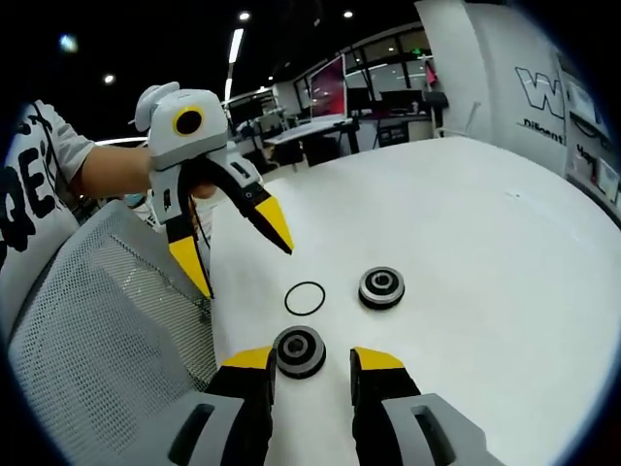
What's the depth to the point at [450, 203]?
About 28.4 cm.

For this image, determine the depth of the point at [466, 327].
About 13.4 cm.

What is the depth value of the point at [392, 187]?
About 36.1 cm.

